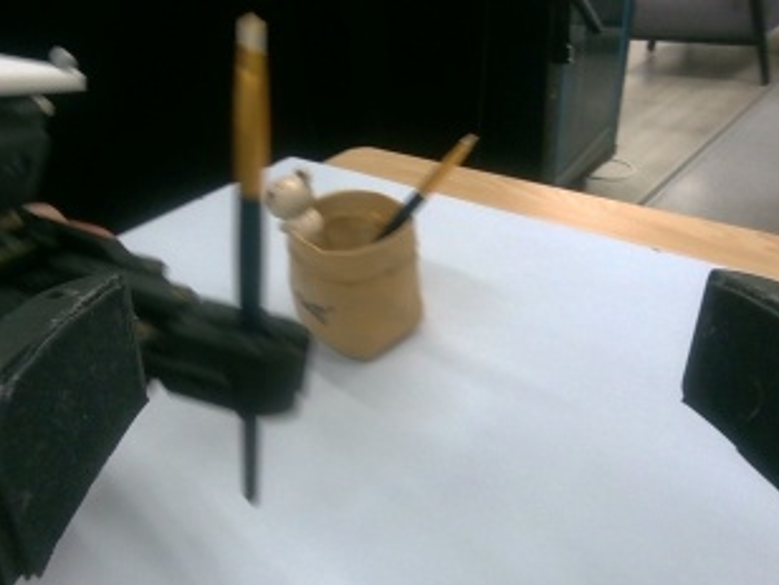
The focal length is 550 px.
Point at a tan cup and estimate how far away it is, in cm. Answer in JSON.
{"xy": [352, 272], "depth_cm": 29.1}
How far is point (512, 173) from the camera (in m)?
1.539
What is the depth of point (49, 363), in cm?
6.6
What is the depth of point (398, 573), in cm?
22.3
